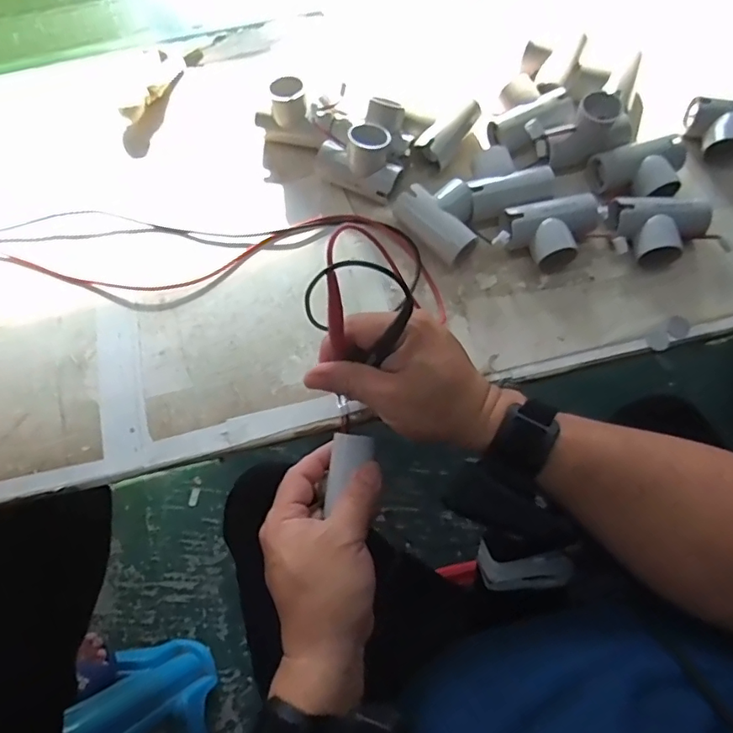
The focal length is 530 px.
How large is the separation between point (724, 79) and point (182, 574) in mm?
1173

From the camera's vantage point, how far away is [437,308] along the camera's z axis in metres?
0.447

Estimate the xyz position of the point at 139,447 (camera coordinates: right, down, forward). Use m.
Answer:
(-0.179, 0.064, 0.419)

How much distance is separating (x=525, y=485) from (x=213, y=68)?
51.6 centimetres

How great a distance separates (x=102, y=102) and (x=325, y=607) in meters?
0.532

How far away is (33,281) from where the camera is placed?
1.554 feet

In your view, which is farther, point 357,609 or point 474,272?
point 474,272

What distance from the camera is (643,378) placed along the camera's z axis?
1111mm

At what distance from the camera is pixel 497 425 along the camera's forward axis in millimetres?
350

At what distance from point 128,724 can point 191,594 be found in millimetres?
293

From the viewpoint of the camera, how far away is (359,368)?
1.169 feet

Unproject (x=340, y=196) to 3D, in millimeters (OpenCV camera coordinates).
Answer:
(-23, -157, 486)

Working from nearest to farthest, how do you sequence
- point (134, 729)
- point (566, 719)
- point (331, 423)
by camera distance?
point (566, 719)
point (331, 423)
point (134, 729)

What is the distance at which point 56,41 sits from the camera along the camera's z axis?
0.592 m

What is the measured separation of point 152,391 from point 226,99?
31.4 cm

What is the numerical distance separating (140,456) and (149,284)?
6.04 inches

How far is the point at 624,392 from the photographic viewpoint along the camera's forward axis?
3.758 ft

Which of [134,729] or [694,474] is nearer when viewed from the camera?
[694,474]

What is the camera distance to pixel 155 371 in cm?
44.0

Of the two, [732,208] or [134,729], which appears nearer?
[732,208]

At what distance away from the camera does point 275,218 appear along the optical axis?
486 millimetres

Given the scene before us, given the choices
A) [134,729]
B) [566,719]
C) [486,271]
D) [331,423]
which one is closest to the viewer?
[566,719]

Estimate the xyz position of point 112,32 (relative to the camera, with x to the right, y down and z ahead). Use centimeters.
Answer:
(-28.3, -37.3, 59.1)
